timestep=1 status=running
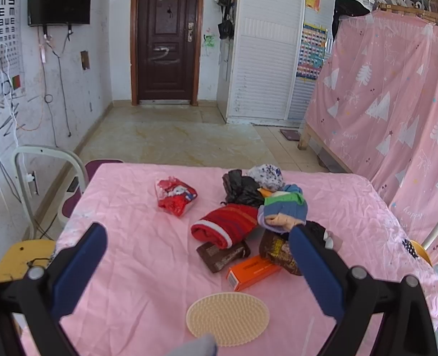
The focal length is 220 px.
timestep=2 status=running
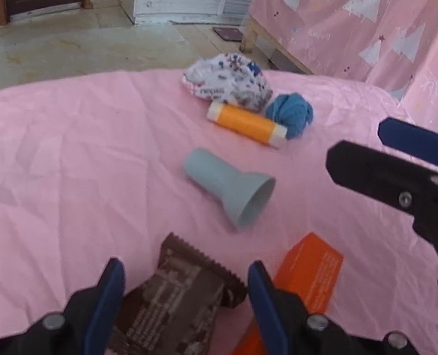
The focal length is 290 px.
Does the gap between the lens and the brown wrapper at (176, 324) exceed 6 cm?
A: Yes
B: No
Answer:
A: Yes
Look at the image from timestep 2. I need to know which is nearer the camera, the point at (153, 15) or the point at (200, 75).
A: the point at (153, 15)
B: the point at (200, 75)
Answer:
B: the point at (200, 75)
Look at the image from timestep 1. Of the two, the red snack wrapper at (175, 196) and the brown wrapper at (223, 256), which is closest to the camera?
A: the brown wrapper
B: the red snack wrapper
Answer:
A: the brown wrapper
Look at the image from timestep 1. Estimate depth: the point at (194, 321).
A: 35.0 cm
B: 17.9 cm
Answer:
B: 17.9 cm
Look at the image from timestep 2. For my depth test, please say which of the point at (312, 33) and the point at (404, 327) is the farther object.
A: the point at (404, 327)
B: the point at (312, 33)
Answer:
B: the point at (312, 33)
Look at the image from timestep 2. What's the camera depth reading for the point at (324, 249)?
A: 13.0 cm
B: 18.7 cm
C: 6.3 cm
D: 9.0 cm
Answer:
A: 13.0 cm
